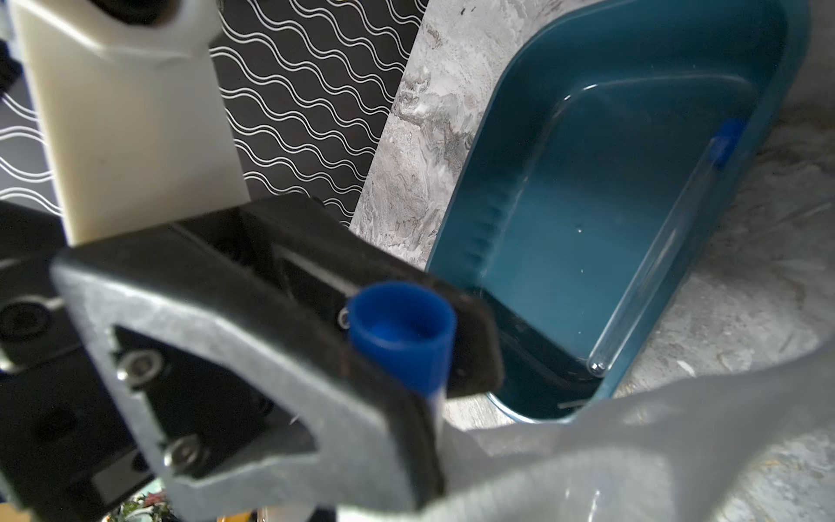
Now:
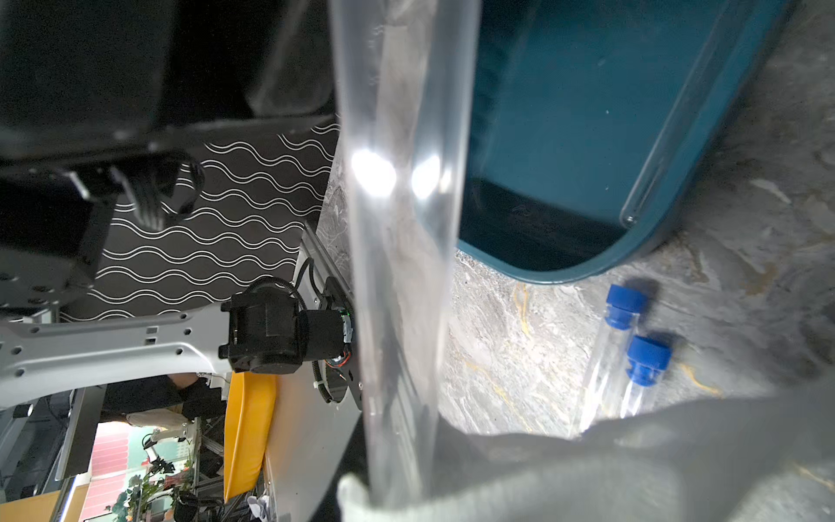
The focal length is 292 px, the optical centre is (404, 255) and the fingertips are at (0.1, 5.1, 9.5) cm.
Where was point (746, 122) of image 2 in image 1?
[675, 315]
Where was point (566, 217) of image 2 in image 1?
[545, 343]
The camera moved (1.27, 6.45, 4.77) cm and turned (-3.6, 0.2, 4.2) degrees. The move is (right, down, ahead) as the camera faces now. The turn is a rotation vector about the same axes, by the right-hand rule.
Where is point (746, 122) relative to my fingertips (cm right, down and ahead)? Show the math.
Match in image 1: (675, 315)
Lens distortion: small, but non-square pixels can throw off triangulation
Depth ≈ 12.7 cm
Right of the camera ≈ 14.9 cm
Down from the camera ≈ -5.4 cm
Offset = (right, down, depth) - fingertips = (14.9, -5.4, 12.7) - (0.1, 5.1, 9.5) = (14.8, -10.5, 3.2) cm
Between the fingers? no
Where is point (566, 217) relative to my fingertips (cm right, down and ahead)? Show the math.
Match in image 1: (545, 343)
Lens distortion: small, but non-square pixels can throw off triangulation
Depth ≈ 18.3 cm
Right of the camera = (x - centre x) * depth / focal length = (566 - 404) * 18.3 / 292 = 10.2 cm
Down from the camera = (y - centre y) * depth / focal length = (217 - 255) * 18.3 / 292 = -2.4 cm
Offset = (right, down, depth) - fingertips = (10.2, -2.4, 18.3) - (0.1, 5.1, 9.5) = (10.1, -7.5, 8.8) cm
Between the fingers? no
